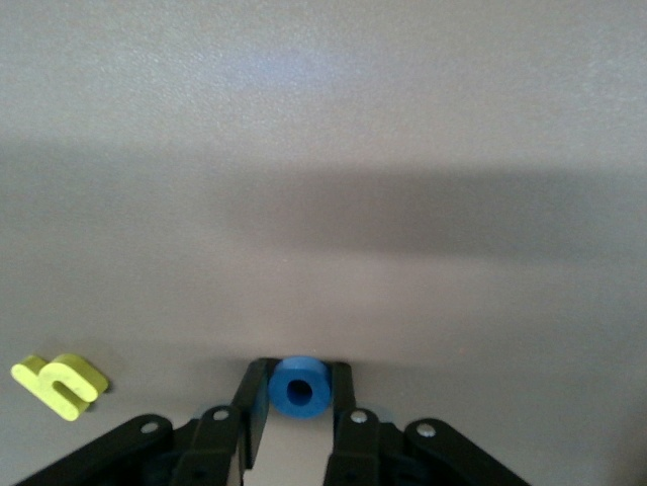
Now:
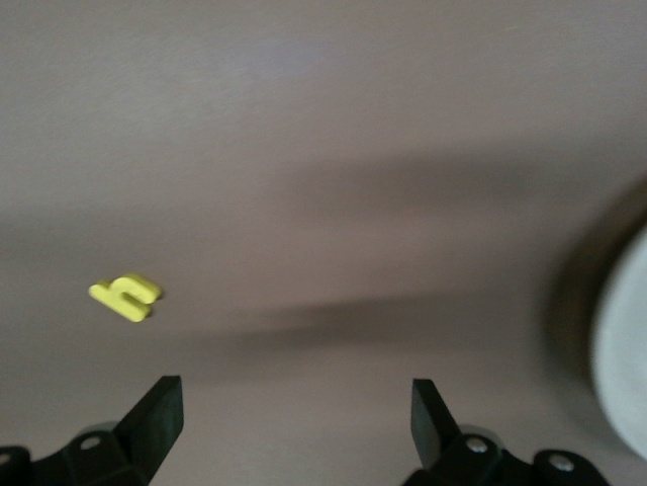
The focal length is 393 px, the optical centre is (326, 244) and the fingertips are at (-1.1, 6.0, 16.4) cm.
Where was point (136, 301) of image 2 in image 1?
[73, 394]
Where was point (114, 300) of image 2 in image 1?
[44, 388]
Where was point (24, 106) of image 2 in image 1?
out of view
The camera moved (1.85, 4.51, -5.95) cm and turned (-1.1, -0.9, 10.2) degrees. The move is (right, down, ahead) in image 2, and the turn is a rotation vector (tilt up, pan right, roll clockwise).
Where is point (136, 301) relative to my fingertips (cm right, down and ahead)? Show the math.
Match in image 1: (73, 394)
Lens distortion: small
Corrected for the turn = (73, 394) rotated by (1.1, 0.9, -10.2) degrees = (113, 425)
Disparity in y = 425 − 301 = 124 px
Pixels from centre = 425 − 244 = 181 px
Depth = (focal length × move down − pixels from centre × move ahead) / disparity = (393 × 4.51 − 181 × (-5.95)) / 124 = (1772.43 − (-1076.95)) / 124 = 2849.38 / 124 = 23.0 cm
Right of the camera = (x − centre x) × depth / focal length = (136 − 326) × 23.0 / 393 = -11.1 cm
Down from the camera = (y − centre y) × depth / focal length = (301 − 244) × 23.0 / 393 = 3.3 cm
Offset = (right, down, depth) − fingertips = (-11.1, 3.3, 23.0) − (-1.1, 6.0, 16.4) = (-10.0, -2.7, 6.6) cm
If I closed now, would that point be between the fingertips? no
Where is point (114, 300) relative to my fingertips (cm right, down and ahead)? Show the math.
Match in image 1: (44, 388)
Lens distortion: small
Corrected for the turn = (44, 388) rotated by (1.1, 0.9, -10.2) degrees = (84, 424)
Disparity in y = 424 − 300 = 124 px
Pixels from centre = 424 − 244 = 180 px
Depth = (focal length × move down − pixels from centre × move ahead) / disparity = (393 × 4.51 − 180 × (-5.95)) / 124 = (1772.43 − (-1071)) / 124 = 2843.43 / 124 = 22.9 cm
Right of the camera = (x − centre x) × depth / focal length = (114 − 326) × 22.9 / 393 = -12.4 cm
Down from the camera = (y − centre y) × depth / focal length = (300 − 244) × 22.9 / 393 = 3.3 cm
Offset = (right, down, depth) − fingertips = (-12.4, 3.3, 22.9) − (-1.1, 6.0, 16.4) = (-11.3, -2.7, 6.5) cm
If I closed now, would that point be between the fingertips? no
